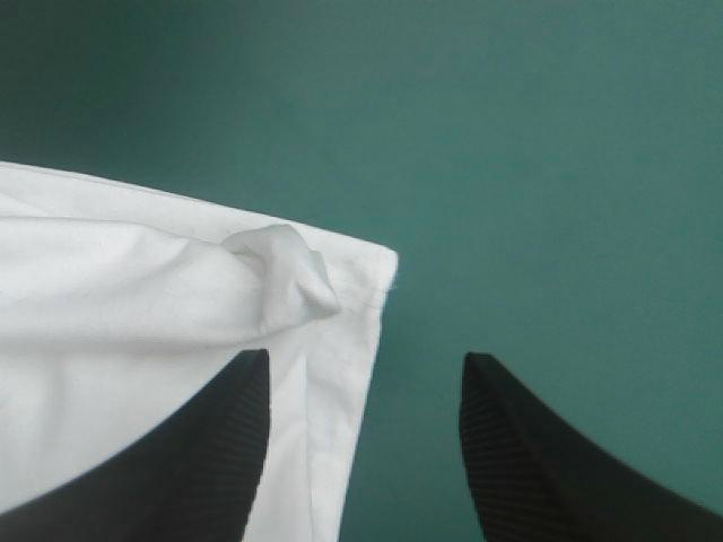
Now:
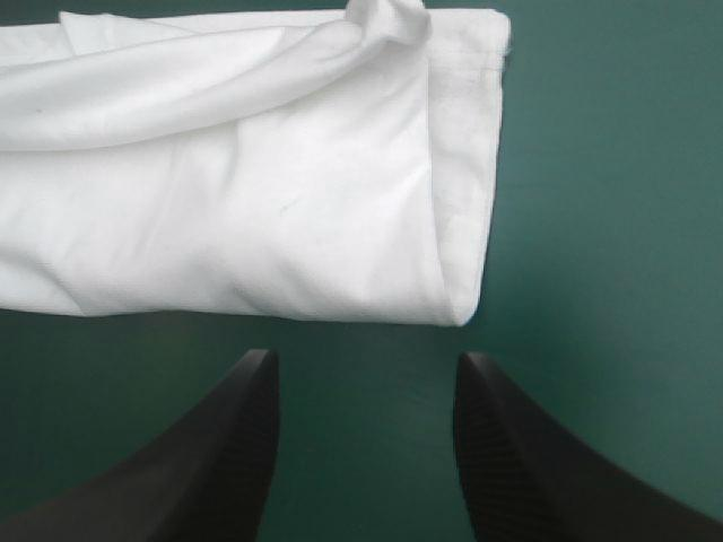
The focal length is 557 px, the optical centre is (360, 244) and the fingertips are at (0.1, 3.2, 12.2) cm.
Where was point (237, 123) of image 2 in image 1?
[62, 357]
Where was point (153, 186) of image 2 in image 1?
out of view
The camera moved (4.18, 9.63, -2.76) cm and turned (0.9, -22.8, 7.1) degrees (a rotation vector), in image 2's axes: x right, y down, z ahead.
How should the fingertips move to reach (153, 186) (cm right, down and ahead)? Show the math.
Same point in image 1: out of view, so can't triangulate
Estimated depth ~ 25.4 cm
Right of the camera = (x - centre x) * depth / focal length = (153 - 360) * 25.4 / 557 = -9.4 cm
Down from the camera = (y - centre y) * depth / focal length = (186 - 244) * 25.4 / 557 = -2.6 cm
From the fingertips = (right, down, depth) - fingertips = (-9.4, -2.6, 25.4) - (0.1, 3.2, 12.2) = (-9.5, -5.8, 13.2) cm
Would closing now pinch that exact spot? no
